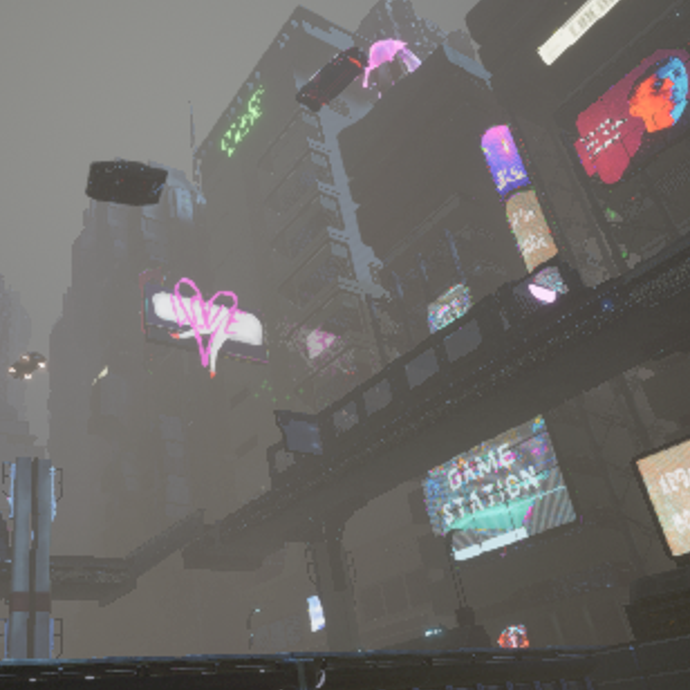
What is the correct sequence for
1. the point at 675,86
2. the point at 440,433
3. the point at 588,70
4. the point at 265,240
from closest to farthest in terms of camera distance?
the point at 440,433 < the point at 675,86 < the point at 588,70 < the point at 265,240

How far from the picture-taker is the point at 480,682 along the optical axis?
23097 millimetres

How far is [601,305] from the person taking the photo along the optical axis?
29986 mm

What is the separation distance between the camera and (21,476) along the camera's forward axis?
39362 mm

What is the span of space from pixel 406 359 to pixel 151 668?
23.0 m

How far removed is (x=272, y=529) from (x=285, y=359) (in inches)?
1082

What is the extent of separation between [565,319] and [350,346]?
35527 mm

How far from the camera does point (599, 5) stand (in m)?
45.7

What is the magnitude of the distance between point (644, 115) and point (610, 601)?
24624 mm

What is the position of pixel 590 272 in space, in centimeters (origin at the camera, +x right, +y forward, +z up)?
(1857, 6107, 552)

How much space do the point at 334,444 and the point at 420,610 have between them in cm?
1909

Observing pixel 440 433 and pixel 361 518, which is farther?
pixel 361 518

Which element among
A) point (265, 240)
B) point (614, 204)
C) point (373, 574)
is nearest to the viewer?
point (614, 204)

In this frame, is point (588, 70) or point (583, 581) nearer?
point (583, 581)

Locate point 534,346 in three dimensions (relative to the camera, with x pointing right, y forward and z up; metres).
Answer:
(7.63, 32.09, -0.15)

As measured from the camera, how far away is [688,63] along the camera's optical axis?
3919 cm

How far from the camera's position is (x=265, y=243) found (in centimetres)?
7966

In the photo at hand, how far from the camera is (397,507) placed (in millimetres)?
56455

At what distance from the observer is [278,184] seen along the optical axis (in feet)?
263

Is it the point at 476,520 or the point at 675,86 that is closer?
the point at 675,86

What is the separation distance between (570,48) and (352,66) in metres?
13.9

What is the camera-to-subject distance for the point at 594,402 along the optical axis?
46284mm

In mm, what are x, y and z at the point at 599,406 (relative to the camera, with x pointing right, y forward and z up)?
(14762, 46351, -3865)
